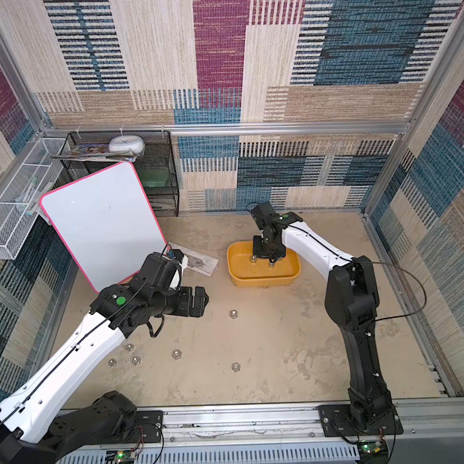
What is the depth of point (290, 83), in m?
0.868
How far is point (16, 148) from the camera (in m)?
0.848
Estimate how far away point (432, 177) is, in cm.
89.2
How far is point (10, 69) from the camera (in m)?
0.788
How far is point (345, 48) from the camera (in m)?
0.794
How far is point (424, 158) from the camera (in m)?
0.923
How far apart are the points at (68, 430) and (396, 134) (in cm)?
120.5
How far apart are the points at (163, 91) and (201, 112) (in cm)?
12.8
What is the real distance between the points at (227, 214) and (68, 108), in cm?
66.9
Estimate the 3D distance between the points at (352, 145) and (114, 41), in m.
0.817
